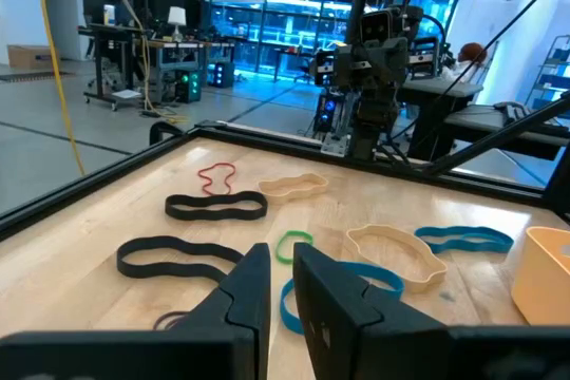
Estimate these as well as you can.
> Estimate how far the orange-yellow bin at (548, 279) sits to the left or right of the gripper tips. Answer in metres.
Something like 0.270 metres right.
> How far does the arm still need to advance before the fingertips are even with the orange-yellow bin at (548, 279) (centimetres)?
Roughly 17.4 centimetres ahead of the tips.
